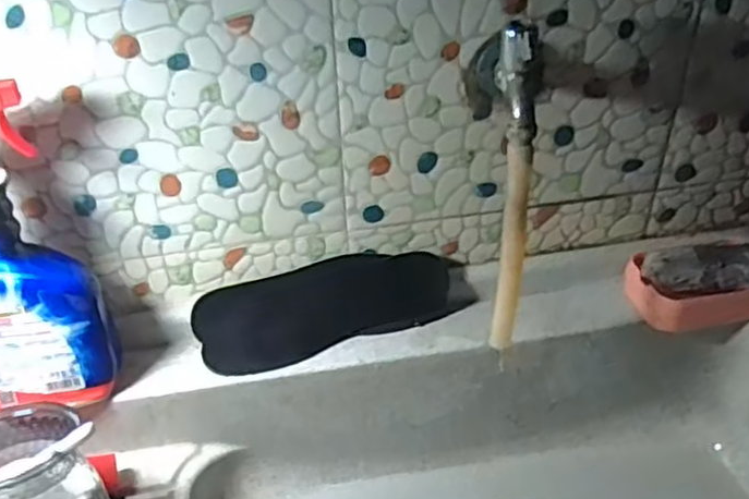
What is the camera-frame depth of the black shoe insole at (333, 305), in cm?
67.2
